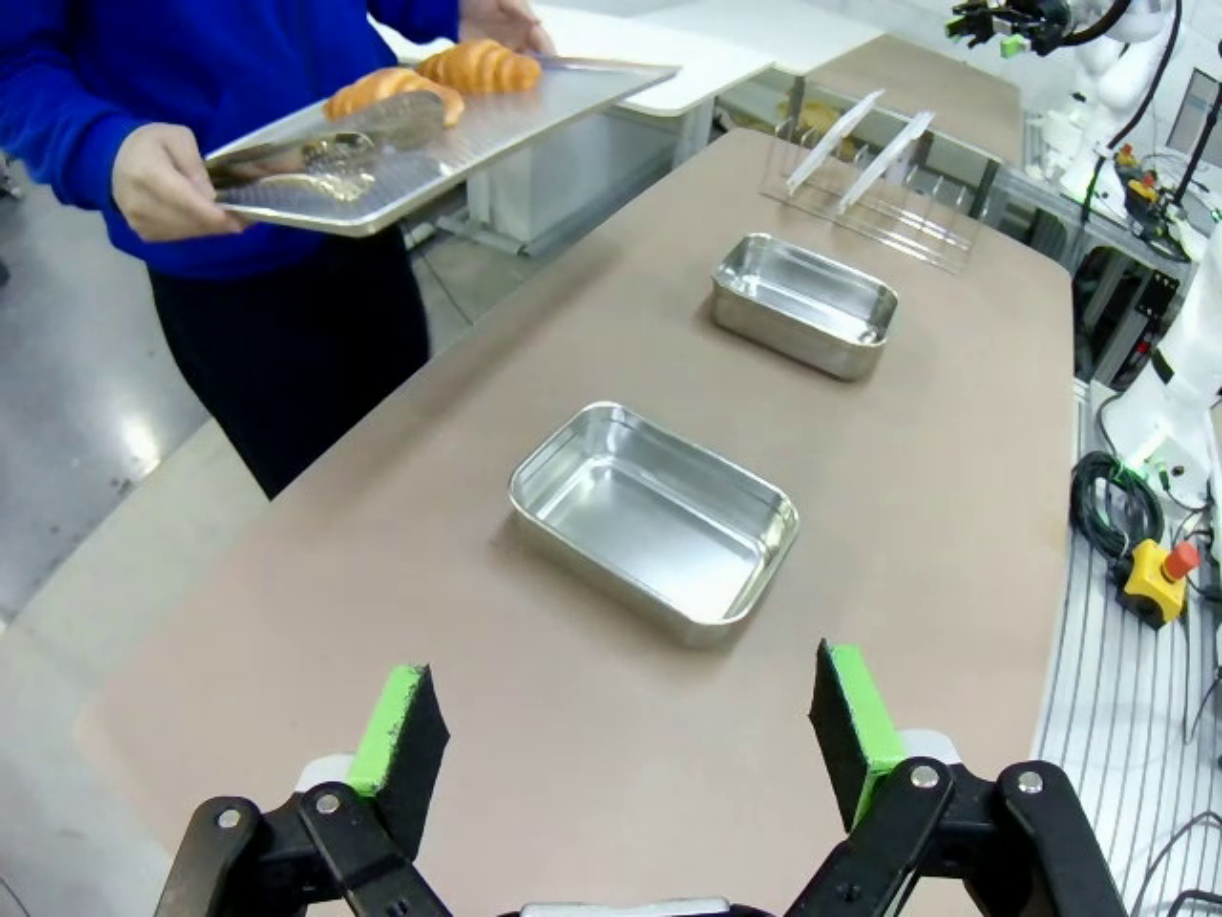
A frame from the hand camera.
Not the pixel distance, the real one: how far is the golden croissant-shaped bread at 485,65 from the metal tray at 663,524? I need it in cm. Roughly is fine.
approximately 40 cm
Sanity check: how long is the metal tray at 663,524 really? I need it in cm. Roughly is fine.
approximately 19 cm
